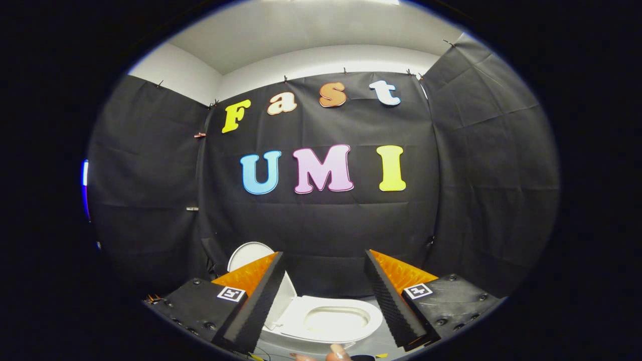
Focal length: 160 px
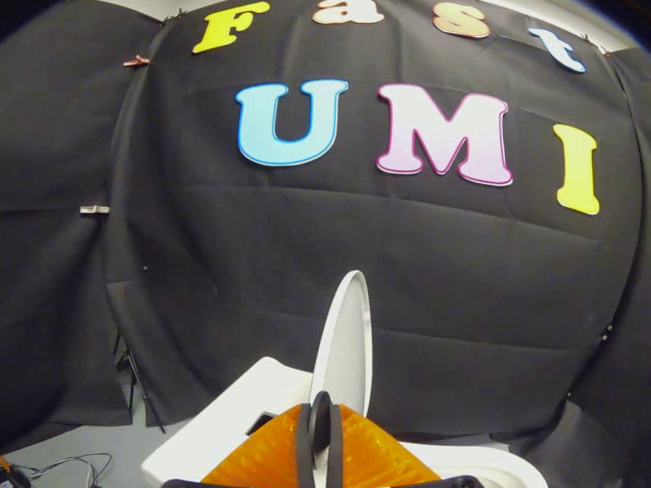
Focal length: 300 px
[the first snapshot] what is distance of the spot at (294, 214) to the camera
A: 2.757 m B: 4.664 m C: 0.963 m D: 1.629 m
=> C
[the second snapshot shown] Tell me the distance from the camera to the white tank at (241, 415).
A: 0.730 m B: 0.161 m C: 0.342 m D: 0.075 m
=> C
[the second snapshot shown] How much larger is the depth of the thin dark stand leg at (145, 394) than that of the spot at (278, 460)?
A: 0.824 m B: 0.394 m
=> A
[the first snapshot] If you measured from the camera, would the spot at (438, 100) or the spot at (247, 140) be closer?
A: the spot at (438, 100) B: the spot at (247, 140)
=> A
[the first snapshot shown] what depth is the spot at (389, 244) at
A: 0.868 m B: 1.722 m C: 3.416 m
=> A
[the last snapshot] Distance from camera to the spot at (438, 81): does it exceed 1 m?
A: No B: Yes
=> A
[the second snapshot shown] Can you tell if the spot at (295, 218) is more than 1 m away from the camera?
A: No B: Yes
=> A
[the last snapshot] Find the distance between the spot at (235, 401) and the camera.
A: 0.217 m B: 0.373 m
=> B
